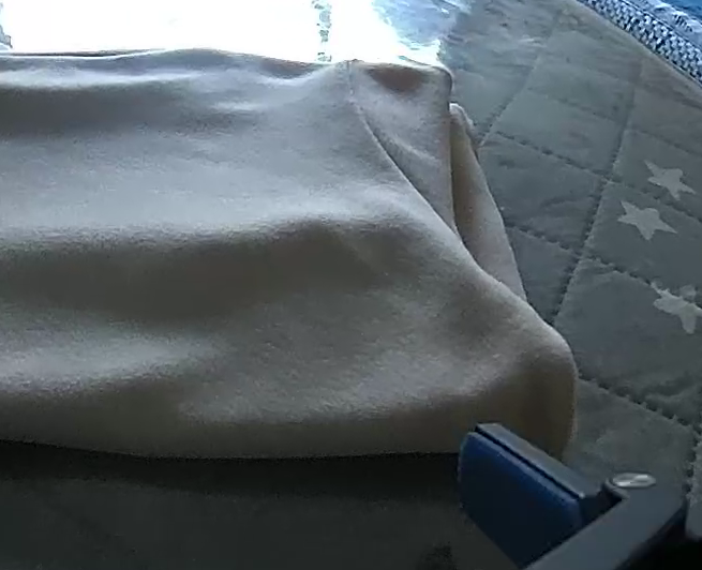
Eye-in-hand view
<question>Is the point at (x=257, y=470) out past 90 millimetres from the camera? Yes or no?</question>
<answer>Yes</answer>
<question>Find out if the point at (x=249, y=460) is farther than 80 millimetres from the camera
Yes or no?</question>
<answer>Yes</answer>
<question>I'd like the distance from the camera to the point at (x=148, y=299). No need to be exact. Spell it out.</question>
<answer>One hundred ninety-three millimetres</answer>
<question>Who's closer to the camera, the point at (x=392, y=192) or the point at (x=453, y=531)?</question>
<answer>The point at (x=453, y=531)</answer>
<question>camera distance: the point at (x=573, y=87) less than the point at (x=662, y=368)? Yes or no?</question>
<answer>No</answer>
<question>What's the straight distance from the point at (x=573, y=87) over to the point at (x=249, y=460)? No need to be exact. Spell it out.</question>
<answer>Two hundred sixty-three millimetres</answer>
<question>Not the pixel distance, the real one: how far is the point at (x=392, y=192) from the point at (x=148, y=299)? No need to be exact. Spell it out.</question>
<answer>Eighty millimetres</answer>
